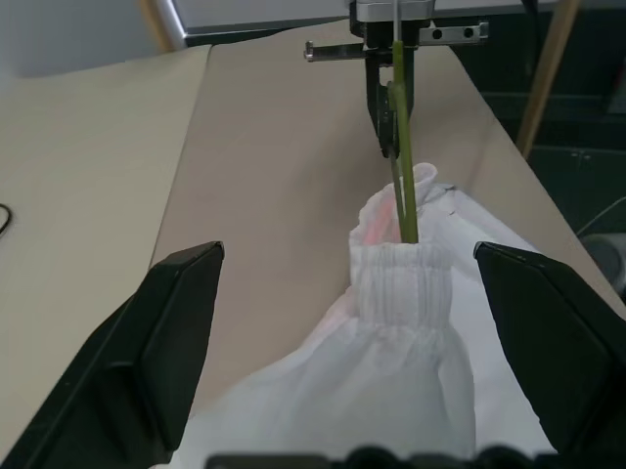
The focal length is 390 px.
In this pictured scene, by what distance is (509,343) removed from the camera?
89 mm

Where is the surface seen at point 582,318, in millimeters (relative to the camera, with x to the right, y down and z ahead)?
(47, 14, 66)

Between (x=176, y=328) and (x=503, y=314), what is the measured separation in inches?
2.92

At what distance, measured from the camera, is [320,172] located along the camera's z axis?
1.339ft

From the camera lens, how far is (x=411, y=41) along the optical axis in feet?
0.858

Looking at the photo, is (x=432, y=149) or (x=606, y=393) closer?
(x=606, y=393)

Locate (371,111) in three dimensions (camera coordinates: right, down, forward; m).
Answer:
(0.048, -0.103, 0.314)

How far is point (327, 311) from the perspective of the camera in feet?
0.931

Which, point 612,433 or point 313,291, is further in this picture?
point 313,291

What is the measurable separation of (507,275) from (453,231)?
231 mm

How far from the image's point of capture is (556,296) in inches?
2.84

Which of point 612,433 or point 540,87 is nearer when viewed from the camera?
point 612,433

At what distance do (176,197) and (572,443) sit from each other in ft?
1.355

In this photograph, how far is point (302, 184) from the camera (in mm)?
400

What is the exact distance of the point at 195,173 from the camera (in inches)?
17.52

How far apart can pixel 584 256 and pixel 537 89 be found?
0.582m

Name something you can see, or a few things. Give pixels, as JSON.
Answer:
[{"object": "shorts", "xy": [403, 284]}]

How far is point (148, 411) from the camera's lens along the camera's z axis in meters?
0.064
